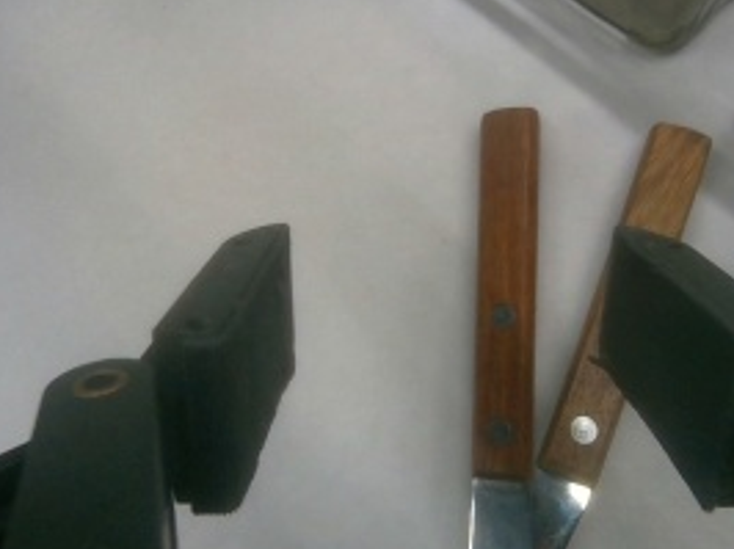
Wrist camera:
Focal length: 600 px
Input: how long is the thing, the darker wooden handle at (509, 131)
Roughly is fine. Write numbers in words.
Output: four inches
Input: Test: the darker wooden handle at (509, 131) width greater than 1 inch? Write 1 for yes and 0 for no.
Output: 0
